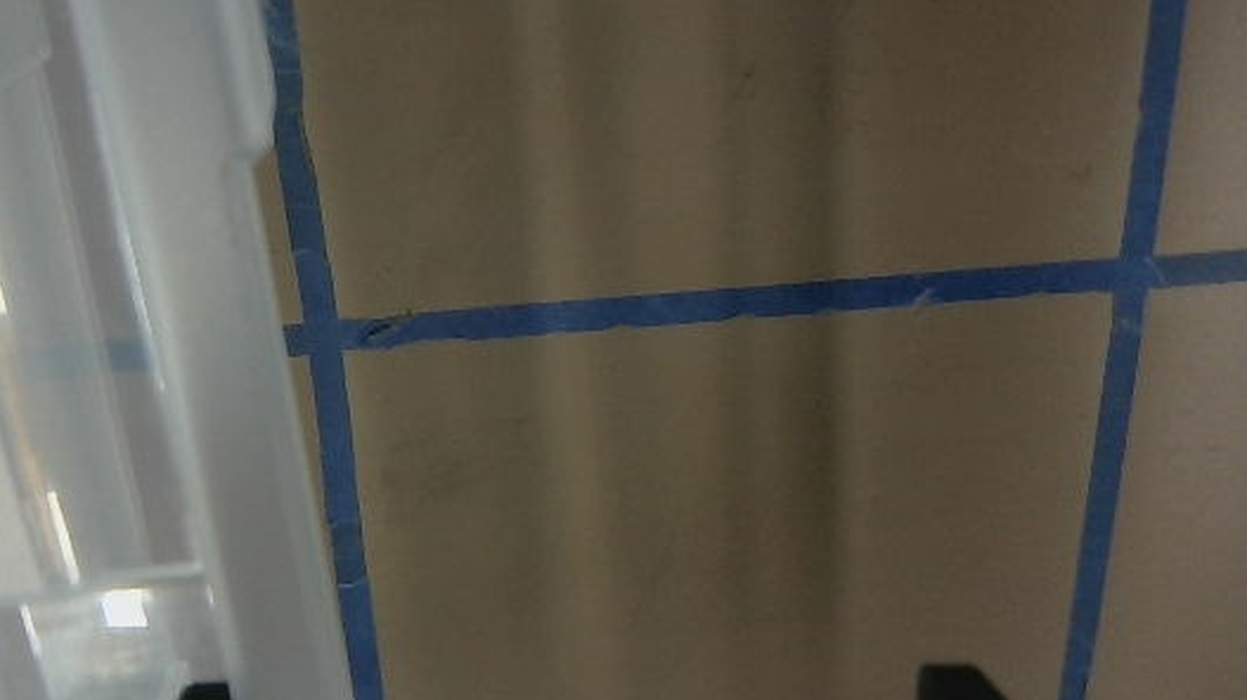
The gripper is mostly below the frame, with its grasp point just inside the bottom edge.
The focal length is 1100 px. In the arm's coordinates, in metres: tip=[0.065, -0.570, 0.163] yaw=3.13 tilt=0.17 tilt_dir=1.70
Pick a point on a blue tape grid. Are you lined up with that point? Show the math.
Blue tape grid: at (325, 336)
Spot straight below the gripper: (520, 339)
Error right in the image ≈ -0.057 m
Error up in the image ≈ 0.002 m
Image right, in the arm's axes = (cos(yaw), sin(yaw)) = (cos(3.13), sin(3.13)) = (-1.000, 0.012)
Image up, in the arm's axes = (-sin(yaw), cos(yaw)) = (-0.012, -1.000)
Move = error right · image right + error up · image up = -0.057 · (-1.000, 0.012) + 0.002 · (-0.012, -1.000) = (0.057, -0.003) m
New position = tip + move = (0.065, -0.570) + (0.057, -0.003) = (0.122, -0.573) m
Distance to move = √(0.057² + (-0.003)²) = 0.057 m
Lined up (within 0.02 m)? 0.057 ≥ 0.02, so no
